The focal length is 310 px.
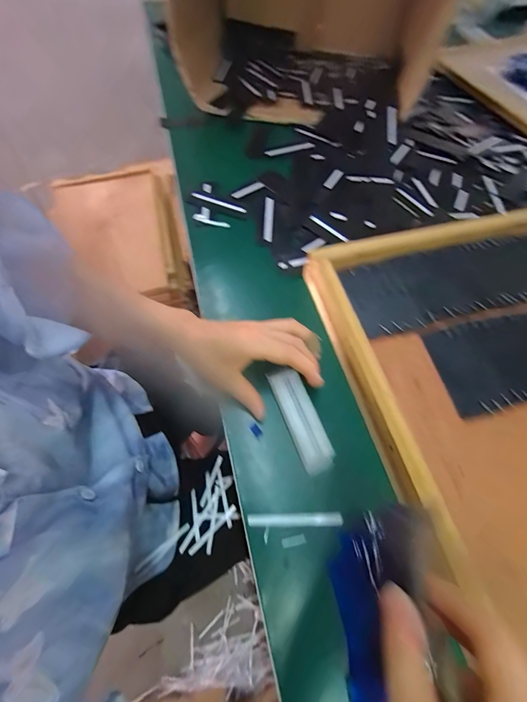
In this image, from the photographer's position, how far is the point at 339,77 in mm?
606

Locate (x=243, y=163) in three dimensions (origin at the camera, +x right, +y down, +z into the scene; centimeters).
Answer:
(-3.1, -29.4, 48.3)

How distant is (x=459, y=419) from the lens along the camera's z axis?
11.08 inches

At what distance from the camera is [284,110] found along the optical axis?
551mm

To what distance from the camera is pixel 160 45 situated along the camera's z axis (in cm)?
66.9

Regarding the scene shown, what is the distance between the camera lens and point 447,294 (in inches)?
13.27

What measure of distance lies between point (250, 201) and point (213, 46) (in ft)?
1.613

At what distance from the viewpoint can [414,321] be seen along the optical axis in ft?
1.059

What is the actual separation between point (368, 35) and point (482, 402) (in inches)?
33.92

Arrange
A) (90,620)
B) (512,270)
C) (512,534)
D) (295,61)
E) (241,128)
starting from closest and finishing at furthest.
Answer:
(90,620) → (512,534) → (512,270) → (241,128) → (295,61)

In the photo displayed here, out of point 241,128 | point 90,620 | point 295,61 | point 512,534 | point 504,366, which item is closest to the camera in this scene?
point 90,620

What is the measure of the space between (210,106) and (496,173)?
0.489 m

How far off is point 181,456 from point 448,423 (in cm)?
34.9

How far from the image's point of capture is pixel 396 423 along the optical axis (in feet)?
0.852

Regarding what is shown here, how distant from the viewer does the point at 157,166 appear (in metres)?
1.053

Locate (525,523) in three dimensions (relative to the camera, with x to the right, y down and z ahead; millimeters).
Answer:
(208, 138, 246)

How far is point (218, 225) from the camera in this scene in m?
0.422

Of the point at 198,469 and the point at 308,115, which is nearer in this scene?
the point at 198,469

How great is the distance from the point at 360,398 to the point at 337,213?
26.7 cm

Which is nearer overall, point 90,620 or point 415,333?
point 90,620

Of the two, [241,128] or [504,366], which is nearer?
[504,366]

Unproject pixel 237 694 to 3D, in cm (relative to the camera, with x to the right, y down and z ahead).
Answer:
(-6.1, 81.7, 73.3)

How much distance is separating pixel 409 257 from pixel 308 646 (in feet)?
1.238
